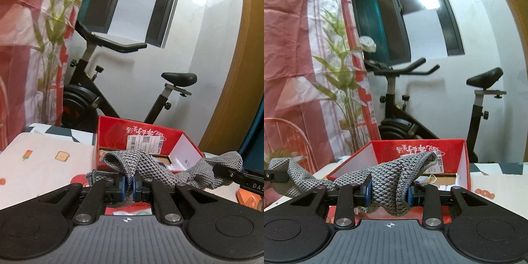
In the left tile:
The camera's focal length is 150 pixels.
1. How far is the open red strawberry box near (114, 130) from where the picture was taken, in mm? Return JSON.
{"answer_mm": 490}
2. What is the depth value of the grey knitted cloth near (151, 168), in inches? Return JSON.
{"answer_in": 5.9}
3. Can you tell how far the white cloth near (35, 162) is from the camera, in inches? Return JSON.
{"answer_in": 14.7}
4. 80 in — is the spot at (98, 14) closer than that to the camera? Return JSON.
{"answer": true}
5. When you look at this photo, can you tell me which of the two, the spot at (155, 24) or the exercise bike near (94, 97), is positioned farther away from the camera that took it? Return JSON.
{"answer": "spot at (155, 24)"}
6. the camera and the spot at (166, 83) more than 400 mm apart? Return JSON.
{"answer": true}
